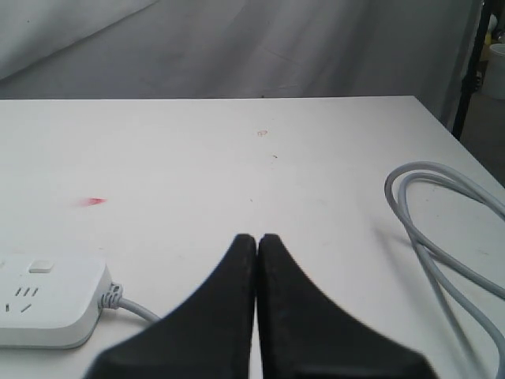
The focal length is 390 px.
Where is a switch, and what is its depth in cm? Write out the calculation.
Pixel: (39, 266)
Edges: (30, 266), (53, 266)
Size in the image = 53 - 30 = 23 px
Physical size ~ 1.8 cm
Distance from the camera = focal length * physical size / size in the image = 390 * 1.8 / 23 = 30.5 cm
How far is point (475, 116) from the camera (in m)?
2.216
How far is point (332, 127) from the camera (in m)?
0.586
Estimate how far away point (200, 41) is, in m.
0.893
